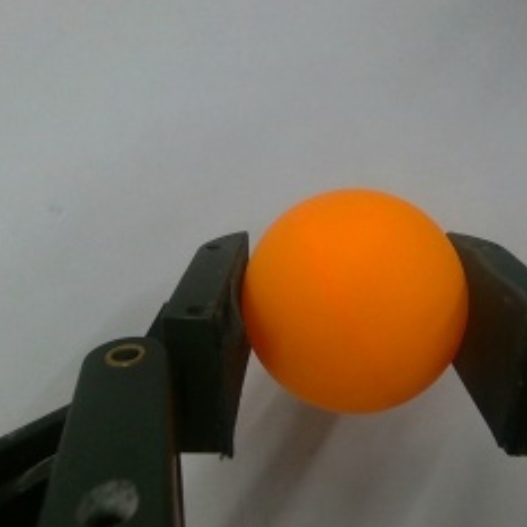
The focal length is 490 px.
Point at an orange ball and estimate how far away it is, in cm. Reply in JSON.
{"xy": [353, 283], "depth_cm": 8.0}
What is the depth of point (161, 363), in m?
0.070
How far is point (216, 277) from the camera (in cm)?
8.7
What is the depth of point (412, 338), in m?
0.081
